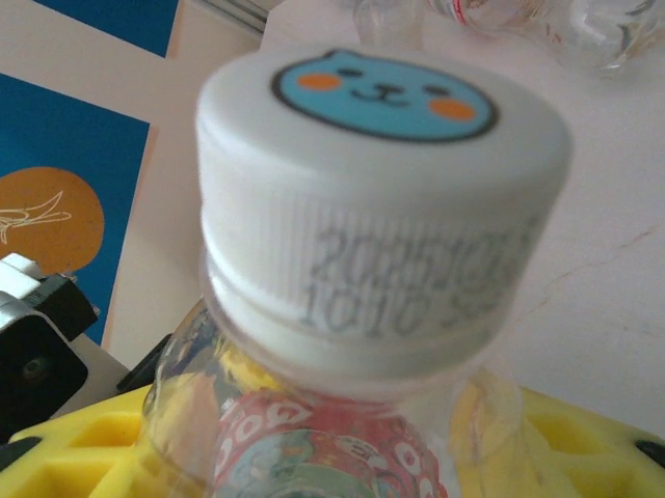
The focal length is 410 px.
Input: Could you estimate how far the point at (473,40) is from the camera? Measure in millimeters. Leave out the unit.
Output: 326
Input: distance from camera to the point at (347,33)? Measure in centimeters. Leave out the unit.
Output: 47.4
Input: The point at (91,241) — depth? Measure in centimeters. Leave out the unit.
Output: 62.7
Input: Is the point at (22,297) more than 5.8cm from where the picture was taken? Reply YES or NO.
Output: YES
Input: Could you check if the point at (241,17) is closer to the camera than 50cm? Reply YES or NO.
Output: NO
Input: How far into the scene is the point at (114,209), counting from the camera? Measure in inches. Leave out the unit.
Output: 25.1
